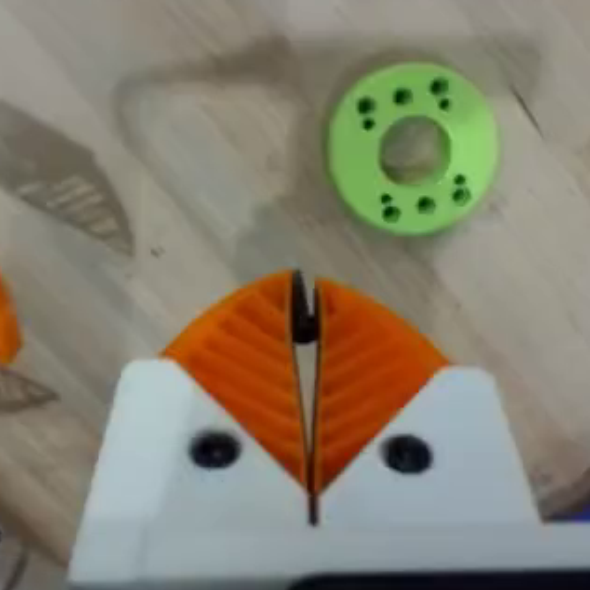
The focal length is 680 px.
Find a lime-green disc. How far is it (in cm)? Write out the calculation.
Position in the image: (410, 88)
Opposite edges: (328, 148), (497, 148)
Span in pixels = 497 − 328 = 169 px
Actual span ≈ 8.8 cm
Distance = focal length × actual span ÷ span in pixels = 680 × 8.8 ÷ 169 = 35.4 cm
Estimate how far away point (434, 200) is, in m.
0.358
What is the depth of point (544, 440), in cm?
42.3
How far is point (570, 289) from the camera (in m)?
0.395
